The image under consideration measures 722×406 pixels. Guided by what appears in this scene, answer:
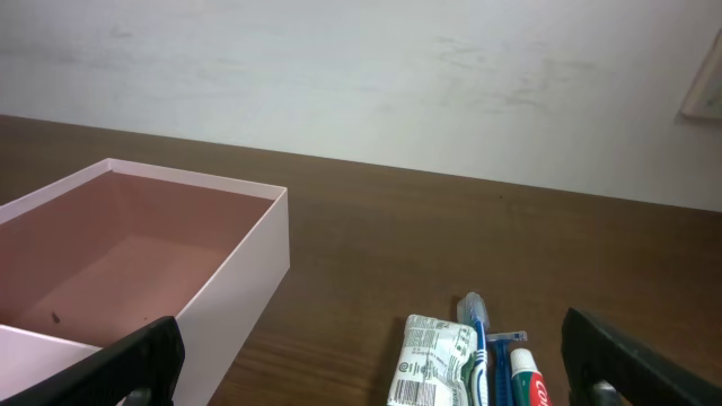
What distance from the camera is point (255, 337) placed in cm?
29.9

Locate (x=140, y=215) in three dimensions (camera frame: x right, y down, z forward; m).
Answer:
(-0.231, 0.015, 0.387)

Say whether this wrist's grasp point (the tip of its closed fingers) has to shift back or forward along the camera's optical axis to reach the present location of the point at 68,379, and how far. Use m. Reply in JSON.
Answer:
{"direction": "back", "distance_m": 0.033}

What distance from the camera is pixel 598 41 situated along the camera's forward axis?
1.618 ft

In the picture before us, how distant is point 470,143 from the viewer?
23.17 inches

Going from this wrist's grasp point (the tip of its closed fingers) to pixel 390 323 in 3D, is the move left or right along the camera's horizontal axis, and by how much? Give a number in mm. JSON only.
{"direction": "right", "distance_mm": 30}

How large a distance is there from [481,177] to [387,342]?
1.279 feet

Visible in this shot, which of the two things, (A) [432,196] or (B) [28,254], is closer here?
(B) [28,254]

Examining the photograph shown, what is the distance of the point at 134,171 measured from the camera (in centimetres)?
35.9

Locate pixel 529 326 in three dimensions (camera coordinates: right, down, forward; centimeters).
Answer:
(15.7, 11.4, 33.3)

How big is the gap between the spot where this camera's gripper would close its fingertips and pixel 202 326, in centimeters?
16.8

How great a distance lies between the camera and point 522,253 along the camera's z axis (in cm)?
43.4

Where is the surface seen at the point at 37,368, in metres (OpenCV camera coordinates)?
(-0.176, 0.092, 0.200)

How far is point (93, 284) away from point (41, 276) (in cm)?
3.8

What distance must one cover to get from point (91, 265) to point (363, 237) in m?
0.282

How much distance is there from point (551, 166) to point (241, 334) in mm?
522

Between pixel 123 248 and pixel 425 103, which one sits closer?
pixel 123 248

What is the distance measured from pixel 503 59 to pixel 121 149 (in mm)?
628

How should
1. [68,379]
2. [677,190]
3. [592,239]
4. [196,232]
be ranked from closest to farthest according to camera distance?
[68,379]
[196,232]
[592,239]
[677,190]

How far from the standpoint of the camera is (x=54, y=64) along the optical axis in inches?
25.74

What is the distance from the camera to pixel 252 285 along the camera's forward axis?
0.985 ft

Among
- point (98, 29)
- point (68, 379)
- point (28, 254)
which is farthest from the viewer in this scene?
point (98, 29)

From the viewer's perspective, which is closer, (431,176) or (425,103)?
(425,103)

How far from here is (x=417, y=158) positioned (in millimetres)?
617

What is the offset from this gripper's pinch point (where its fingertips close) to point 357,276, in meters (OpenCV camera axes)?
(-0.001, 0.042, 0.280)

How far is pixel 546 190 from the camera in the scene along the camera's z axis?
59.3 centimetres

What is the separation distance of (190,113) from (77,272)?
0.380 metres
